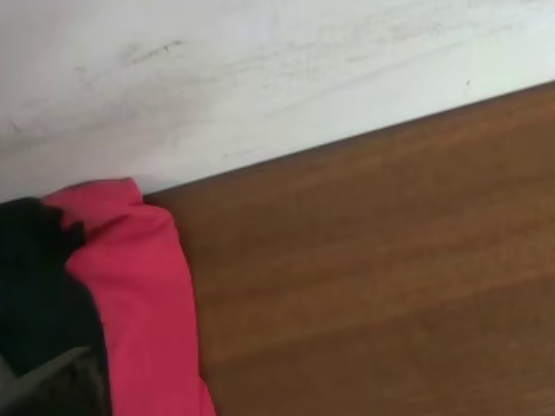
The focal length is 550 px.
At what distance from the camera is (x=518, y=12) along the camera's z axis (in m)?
0.326

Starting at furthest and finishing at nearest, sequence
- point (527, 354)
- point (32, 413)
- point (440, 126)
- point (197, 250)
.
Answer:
point (197, 250) > point (440, 126) > point (527, 354) > point (32, 413)

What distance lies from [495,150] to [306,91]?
159 mm

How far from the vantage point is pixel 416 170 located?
42.7cm

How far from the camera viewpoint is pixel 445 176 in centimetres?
41.8

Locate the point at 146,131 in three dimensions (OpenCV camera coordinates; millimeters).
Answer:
(-91, -55, 406)

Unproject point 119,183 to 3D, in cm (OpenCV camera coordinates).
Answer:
(-12.4, -2.0, 46.4)

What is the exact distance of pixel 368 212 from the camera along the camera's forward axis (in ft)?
1.410

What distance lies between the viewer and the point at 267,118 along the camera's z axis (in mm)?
409

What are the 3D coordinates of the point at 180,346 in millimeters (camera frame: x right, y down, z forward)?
(-71, 105, 437)

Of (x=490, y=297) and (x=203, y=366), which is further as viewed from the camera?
(x=203, y=366)

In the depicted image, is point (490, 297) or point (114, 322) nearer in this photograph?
point (490, 297)

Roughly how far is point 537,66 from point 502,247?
142 millimetres

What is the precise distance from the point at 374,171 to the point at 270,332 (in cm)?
15.0

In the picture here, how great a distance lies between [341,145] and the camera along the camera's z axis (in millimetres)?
455

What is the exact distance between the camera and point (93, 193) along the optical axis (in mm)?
463

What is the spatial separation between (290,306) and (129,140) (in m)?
0.171

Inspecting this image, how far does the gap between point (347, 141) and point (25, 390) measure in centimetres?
39.0

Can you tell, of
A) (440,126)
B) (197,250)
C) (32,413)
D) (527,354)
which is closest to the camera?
(32,413)

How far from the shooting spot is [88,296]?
1.493 ft

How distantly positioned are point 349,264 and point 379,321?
0.163 ft

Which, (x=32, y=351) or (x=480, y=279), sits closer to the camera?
(x=480, y=279)

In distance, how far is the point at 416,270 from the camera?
404 millimetres
